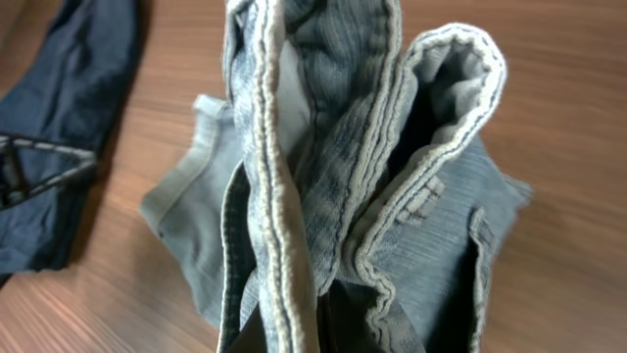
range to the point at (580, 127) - 26 centimeters
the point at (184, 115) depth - 42 centimeters
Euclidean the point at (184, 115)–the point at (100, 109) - 13 centimeters
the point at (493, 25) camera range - 31 centimeters
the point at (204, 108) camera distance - 40 centimeters
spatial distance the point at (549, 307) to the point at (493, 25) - 26 centimeters
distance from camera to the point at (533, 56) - 29 centimeters
